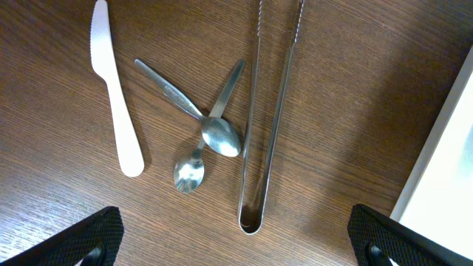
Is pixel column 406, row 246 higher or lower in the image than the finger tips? lower
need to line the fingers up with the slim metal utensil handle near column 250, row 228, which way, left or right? right
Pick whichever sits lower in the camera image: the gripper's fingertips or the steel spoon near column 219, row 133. the gripper's fingertips
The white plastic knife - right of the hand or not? no
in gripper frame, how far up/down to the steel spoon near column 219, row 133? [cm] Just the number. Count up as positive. -2.5
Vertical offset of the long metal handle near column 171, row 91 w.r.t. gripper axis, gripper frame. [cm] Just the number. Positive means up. 0.8
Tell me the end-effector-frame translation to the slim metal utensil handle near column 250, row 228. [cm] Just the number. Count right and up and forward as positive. 1.3, -11.1, 9.6
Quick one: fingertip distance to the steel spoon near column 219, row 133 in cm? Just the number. 13.2
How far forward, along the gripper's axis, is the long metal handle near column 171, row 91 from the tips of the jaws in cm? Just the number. 15.4
